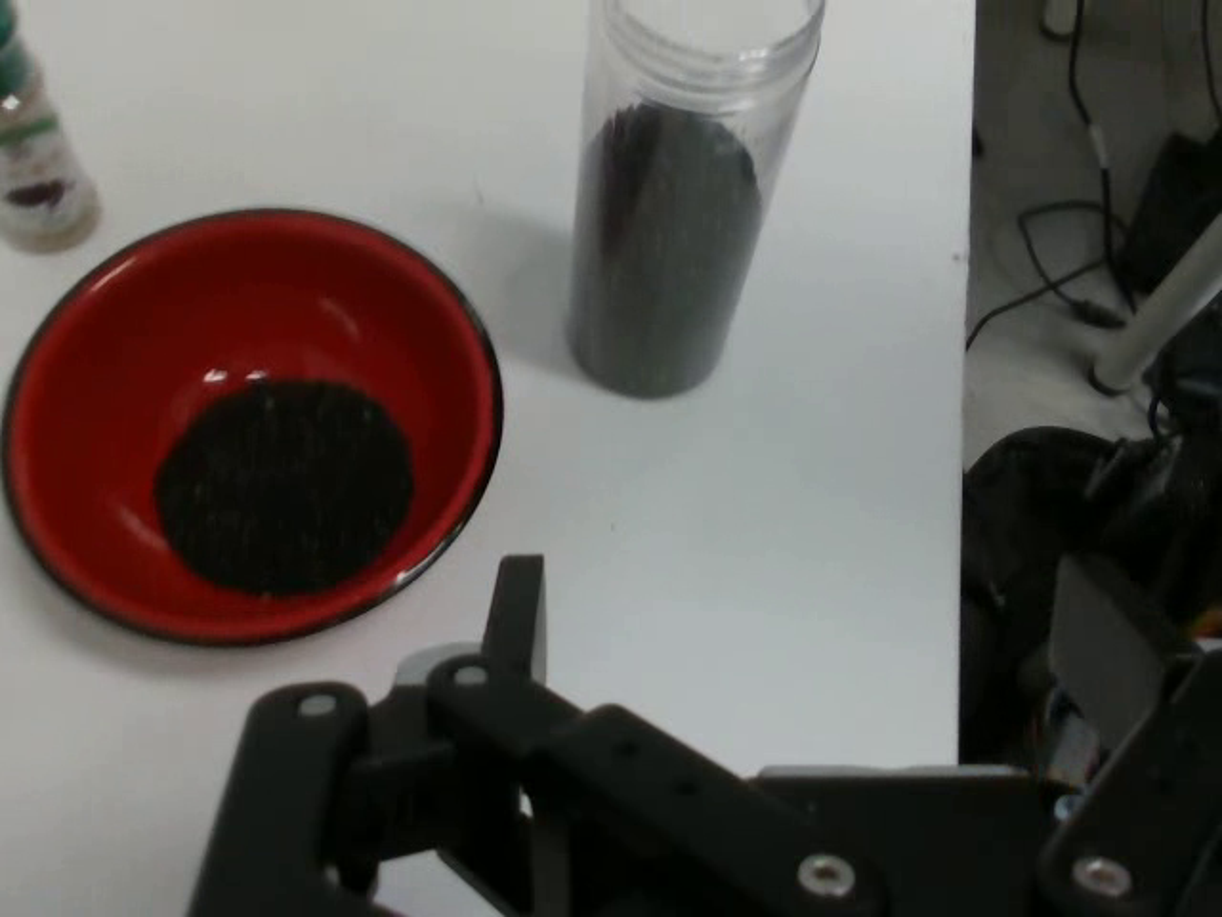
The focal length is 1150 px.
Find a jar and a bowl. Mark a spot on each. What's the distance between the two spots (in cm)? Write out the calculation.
Jar: pixel (657, 249), depth ≈ 36.0 cm
Bowl: pixel (115, 344), depth ≈ 39.3 cm
Difference in the image plane ≈ 18.4 cm
Depth difference = 39.3 − 36.0 = 3.3 cm
Total distance = √(difference in the image plane² + depth difference²) = √(18.4² + 3.3²) = 18.7 cm
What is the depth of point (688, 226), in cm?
34.9
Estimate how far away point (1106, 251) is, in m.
1.170
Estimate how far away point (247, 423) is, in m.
0.420
